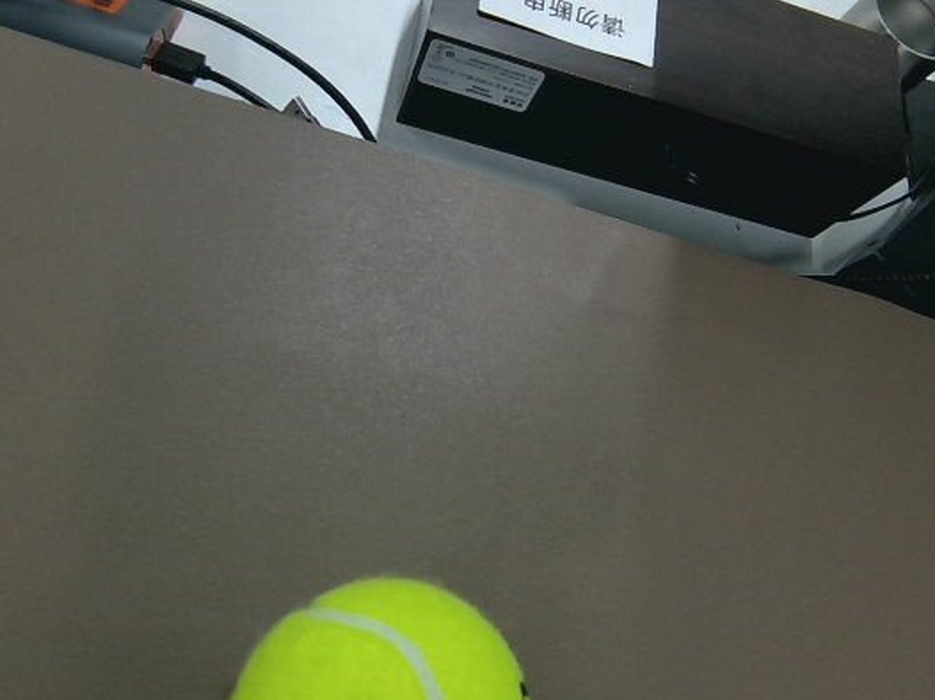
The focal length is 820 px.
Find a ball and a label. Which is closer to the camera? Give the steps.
Ball: at (388, 658), depth ≈ 16.2 cm
Label: at (580, 0), depth ≈ 36.2 cm
Comparison: 16.2 < 36.2
Closer: ball
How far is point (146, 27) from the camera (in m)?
0.338
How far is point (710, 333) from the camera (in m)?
0.276
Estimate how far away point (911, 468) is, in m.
0.279
